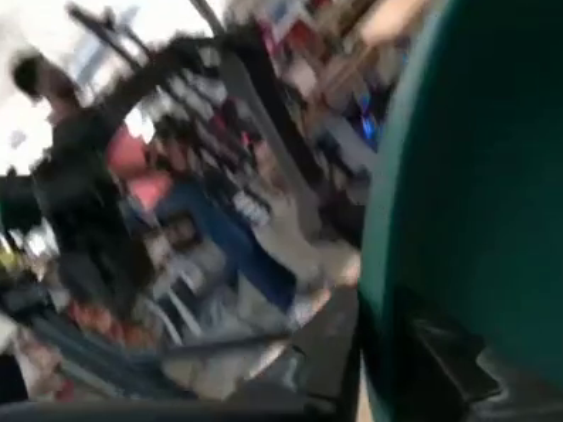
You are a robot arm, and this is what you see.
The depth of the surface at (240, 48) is 625 mm.
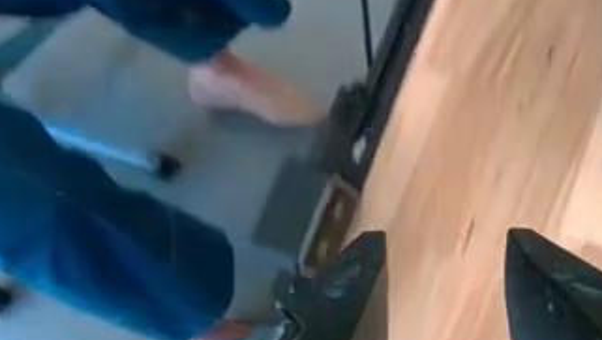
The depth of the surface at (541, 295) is 83 mm.
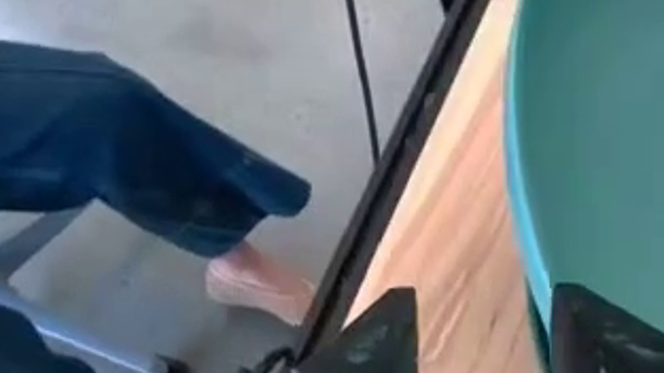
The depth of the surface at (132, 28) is 1454 mm.
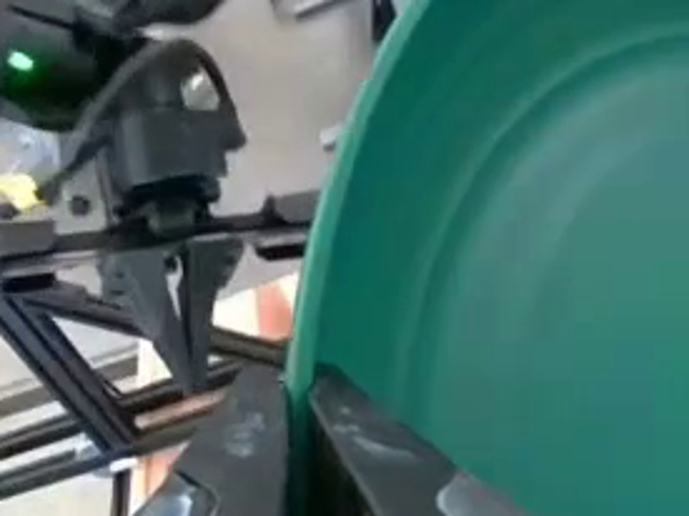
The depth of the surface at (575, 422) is 155 mm.
